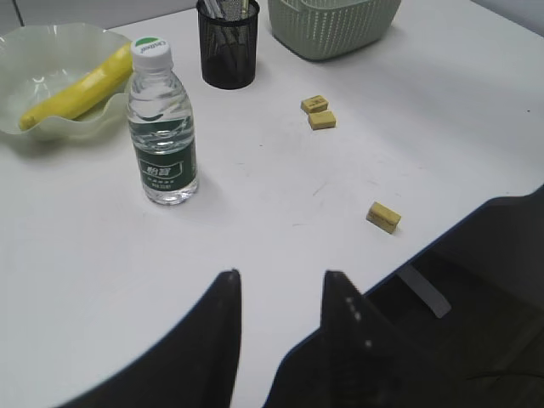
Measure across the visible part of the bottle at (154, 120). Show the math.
True size ≈ 5.5 cm
Endpoints: (128, 123), (192, 118)
Size in the image = √((192 − 128)² + (123 − 118)²) = 64 px
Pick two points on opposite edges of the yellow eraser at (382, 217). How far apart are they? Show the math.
True size ≈ 3.1 cm
Endpoints: (370, 210), (396, 225)
Size in the image = √((396 − 370)² + (225 − 210)²) = 30 px
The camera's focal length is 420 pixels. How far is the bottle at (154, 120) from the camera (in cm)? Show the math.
Distance = focal length × true size / size in the image = 420 × 5.5 / 64 = 36.1 cm
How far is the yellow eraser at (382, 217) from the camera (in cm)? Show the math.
Distance = focal length × true size / size in the image = 420 × 3.1 / 30 = 43.4 cm
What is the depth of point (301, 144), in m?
0.518
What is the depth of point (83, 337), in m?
0.345
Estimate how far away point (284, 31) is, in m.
0.642
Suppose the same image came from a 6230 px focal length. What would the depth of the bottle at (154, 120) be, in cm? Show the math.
Distance = focal length × true size / size in the image = 6230 × 5.5 / 64 = 535.4 cm
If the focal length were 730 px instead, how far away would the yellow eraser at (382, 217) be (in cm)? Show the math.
Distance = focal length × true size / size in the image = 730 × 3.1 / 30 = 75.4 cm
